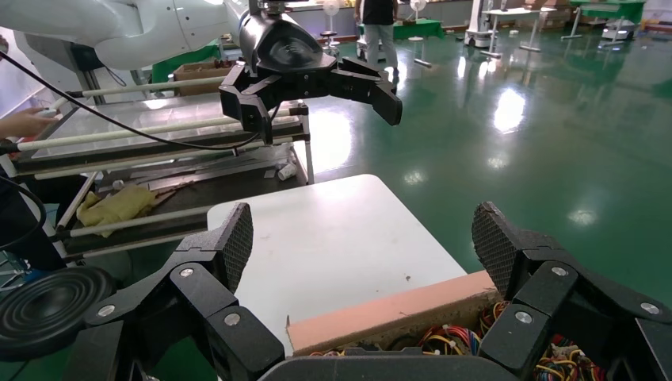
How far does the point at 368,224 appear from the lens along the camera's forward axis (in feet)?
3.218

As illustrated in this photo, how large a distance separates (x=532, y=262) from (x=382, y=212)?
923 millimetres

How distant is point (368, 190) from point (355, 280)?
387 millimetres

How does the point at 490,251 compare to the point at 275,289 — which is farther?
the point at 275,289

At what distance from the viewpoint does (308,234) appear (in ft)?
3.130

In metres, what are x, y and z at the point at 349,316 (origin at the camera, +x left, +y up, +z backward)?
(-0.013, -0.151, -0.427)

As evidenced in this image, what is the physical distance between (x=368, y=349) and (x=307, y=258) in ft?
1.635

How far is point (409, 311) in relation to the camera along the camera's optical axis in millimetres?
419

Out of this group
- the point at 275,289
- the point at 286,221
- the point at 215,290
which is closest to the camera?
the point at 215,290

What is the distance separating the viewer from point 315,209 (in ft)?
3.436

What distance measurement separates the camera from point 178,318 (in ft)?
0.322

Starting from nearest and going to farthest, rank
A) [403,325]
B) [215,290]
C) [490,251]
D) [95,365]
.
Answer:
[95,365], [215,290], [490,251], [403,325]

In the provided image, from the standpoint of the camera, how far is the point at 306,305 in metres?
0.751

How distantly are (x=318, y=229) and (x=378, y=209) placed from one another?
7.74 inches

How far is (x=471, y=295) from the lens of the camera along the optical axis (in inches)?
17.06

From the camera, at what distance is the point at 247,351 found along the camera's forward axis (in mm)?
74

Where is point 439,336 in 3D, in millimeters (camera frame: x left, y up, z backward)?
(-116, -164, -397)

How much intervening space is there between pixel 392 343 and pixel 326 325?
0.081 m

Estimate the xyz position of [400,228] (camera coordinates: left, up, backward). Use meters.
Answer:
(-0.171, -0.094, -0.963)

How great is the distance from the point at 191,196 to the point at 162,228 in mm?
228

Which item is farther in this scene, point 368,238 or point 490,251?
point 368,238

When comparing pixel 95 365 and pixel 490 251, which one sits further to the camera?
pixel 490 251

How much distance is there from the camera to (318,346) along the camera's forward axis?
385mm
